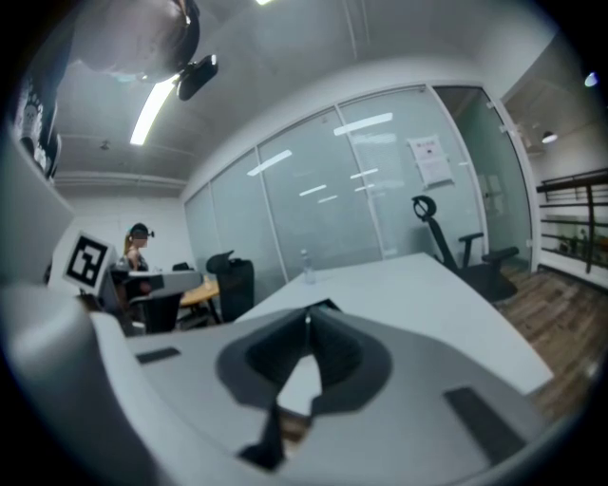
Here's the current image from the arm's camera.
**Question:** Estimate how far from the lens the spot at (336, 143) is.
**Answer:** approximately 1.263m

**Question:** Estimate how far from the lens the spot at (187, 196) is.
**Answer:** approximately 2.495m

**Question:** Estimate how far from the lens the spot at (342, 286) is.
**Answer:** approximately 0.769m

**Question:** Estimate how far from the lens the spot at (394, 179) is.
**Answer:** approximately 1.111m

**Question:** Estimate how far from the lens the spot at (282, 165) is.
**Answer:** approximately 1.525m

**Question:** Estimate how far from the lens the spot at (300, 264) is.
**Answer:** approximately 1.580m

